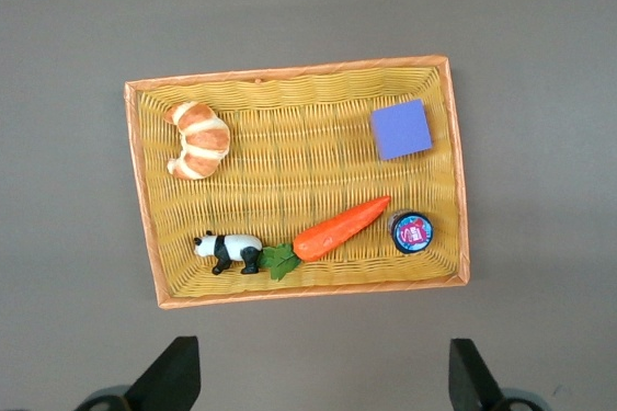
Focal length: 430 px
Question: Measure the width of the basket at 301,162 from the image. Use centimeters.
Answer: Roughly 27.7 cm.

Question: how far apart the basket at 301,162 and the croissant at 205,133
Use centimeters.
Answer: Approximately 12.8 cm.

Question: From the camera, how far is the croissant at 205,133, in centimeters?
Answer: Roughly 52.2 cm from the viewpoint.

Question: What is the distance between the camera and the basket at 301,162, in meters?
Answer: The camera is 0.574 m from the basket at 301,162.

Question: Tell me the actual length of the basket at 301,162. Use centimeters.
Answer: That's around 39.8 cm.

